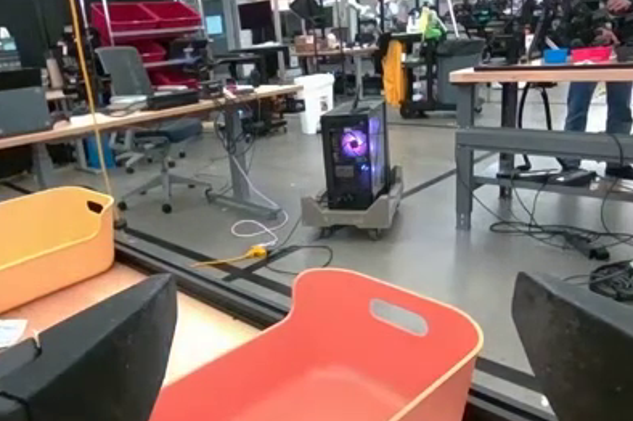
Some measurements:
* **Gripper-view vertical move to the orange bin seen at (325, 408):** down
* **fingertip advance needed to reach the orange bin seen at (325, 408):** 18.2 cm
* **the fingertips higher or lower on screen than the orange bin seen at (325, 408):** higher
